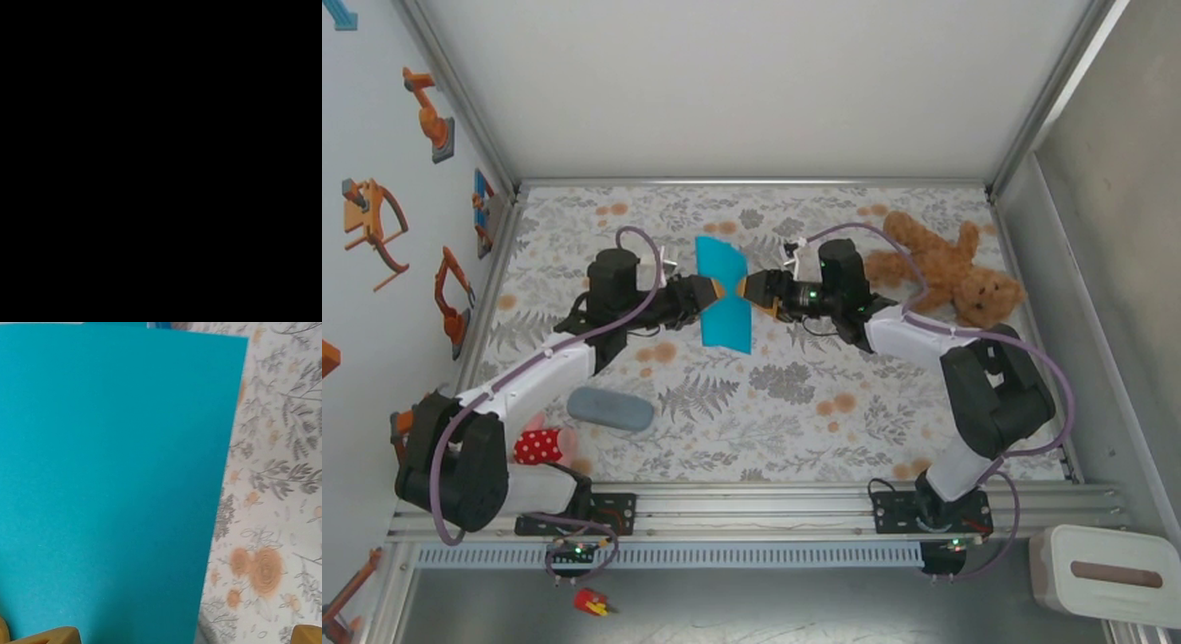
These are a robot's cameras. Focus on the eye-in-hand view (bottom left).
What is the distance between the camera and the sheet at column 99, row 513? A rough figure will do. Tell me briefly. Around 9 cm.
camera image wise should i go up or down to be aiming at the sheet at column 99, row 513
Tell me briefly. Up from the camera's view.
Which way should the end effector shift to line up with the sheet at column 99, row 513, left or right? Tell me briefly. Left, no doubt.
